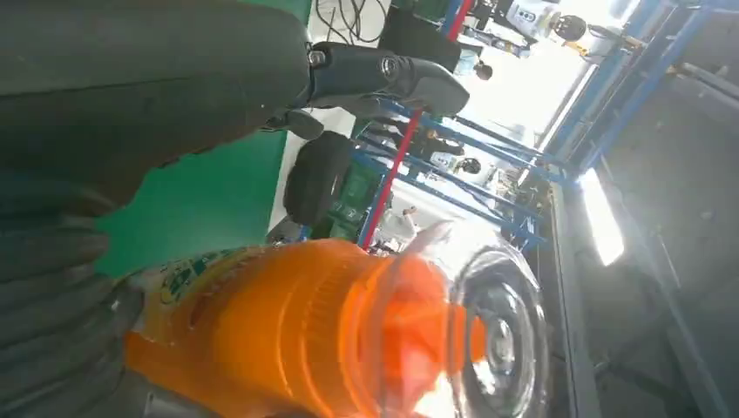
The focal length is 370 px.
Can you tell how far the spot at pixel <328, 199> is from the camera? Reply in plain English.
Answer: Roughly 104.1 centimetres.
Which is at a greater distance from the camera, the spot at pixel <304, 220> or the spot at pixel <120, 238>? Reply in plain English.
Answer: The spot at pixel <304, 220> is further away.
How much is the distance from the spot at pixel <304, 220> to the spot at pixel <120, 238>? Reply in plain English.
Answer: That's roughly 61.8 centimetres.
